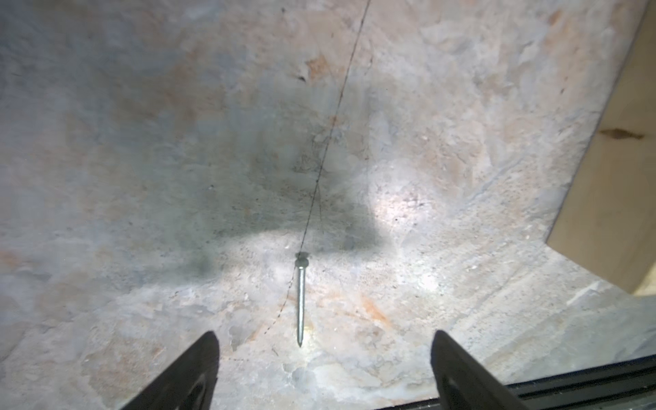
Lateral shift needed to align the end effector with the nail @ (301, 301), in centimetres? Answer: left 1.2 cm
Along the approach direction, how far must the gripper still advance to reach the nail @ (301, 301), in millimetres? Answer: 29 mm
